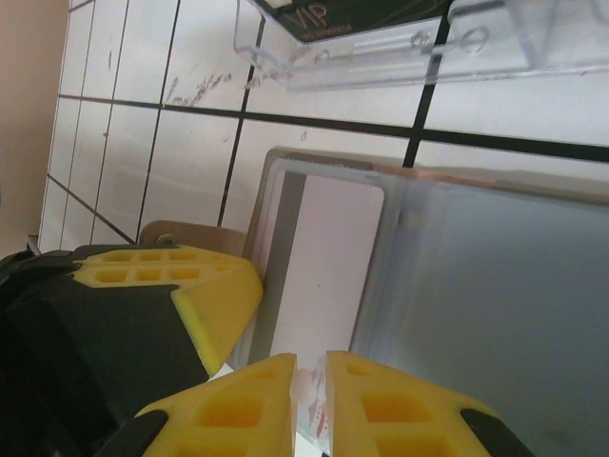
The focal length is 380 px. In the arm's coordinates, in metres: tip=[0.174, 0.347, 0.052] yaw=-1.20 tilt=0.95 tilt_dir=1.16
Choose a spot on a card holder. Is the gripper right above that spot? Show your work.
Card holder: at (495, 287)
Spot straight below the gripper: (383, 354)
Offset right in the picture: about 0.034 m
Offset up in the picture: about 0.020 m
Picture right, in the arm's axes = (cos(yaw), sin(yaw)) = (cos(-1.20), sin(-1.20)) = (0.362, -0.932)
Picture up, in the arm's axes = (-sin(yaw), cos(yaw)) = (0.932, 0.362)
Move = offset right * picture right + offset up * picture up = 0.034 * (0.362, -0.932) + 0.020 * (0.932, 0.362) = (0.031, -0.024) m
Target = tip + move = (0.174, 0.347) + (0.031, -0.024) = (0.205, 0.323) m
Distance to move = sqrt(0.031^2 + (-0.024)^2) = 0.039 m
Lined up (within 0.02 m)? 0.039 >= 0.02, so no
